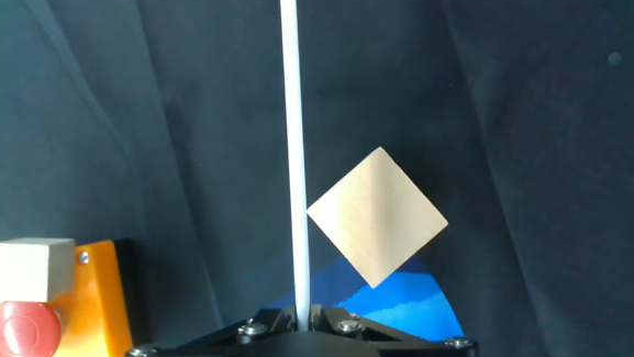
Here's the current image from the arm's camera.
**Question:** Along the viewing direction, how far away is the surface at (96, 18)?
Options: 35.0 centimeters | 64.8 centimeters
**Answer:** 35.0 centimeters

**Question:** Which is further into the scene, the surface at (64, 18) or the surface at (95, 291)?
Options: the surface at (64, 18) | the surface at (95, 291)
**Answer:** the surface at (64, 18)

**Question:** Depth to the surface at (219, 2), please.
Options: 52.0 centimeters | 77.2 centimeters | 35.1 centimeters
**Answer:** 35.1 centimeters

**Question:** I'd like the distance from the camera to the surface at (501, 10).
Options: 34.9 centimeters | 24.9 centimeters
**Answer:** 34.9 centimeters

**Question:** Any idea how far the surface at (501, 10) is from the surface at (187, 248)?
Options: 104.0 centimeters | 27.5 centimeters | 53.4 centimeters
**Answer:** 27.5 centimeters

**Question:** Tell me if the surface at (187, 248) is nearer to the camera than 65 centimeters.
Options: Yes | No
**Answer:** Yes

